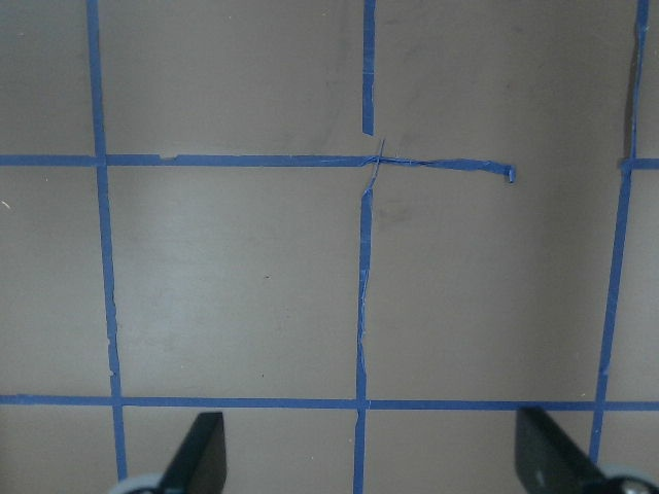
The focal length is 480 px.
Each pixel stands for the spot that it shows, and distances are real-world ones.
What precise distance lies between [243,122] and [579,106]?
0.987 feet

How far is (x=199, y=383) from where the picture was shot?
1.561 feet

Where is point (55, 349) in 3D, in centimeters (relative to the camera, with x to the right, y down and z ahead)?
(-27.3, 9.9, 47.1)

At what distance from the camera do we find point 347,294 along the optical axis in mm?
458

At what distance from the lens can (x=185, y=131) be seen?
434 mm

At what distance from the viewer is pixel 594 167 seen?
0.435 metres

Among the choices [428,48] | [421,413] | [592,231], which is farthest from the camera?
[421,413]

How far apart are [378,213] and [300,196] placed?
2.93 inches

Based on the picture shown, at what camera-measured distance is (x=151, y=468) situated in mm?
493

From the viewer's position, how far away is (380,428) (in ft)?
1.581

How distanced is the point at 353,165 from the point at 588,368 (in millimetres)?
305

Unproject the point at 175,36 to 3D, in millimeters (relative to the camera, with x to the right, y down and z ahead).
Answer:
(-137, -187, 419)

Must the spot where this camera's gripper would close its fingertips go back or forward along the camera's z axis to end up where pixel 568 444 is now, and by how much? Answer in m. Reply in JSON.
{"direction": "back", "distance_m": 0.039}

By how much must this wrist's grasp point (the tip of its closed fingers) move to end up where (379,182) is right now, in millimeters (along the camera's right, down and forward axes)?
(32, -119, 279)

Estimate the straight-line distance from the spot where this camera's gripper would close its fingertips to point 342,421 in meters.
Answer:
0.341

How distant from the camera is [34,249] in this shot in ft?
1.488

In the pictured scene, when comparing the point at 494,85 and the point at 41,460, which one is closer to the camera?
the point at 494,85

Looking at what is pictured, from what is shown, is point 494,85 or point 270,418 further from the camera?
point 270,418

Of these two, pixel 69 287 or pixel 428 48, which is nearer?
pixel 428 48

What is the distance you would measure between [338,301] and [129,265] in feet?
0.664

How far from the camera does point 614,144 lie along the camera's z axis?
43.1 centimetres

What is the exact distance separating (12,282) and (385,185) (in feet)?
1.210

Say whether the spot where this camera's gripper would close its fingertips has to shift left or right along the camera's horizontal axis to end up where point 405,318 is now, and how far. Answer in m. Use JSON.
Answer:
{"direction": "right", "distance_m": 0.059}

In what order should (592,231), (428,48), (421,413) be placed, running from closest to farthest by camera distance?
(428,48) < (592,231) < (421,413)

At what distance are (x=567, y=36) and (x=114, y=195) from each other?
43.0 centimetres

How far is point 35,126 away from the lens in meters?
0.434

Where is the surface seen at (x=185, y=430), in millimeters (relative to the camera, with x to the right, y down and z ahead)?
(-147, 185, 485)
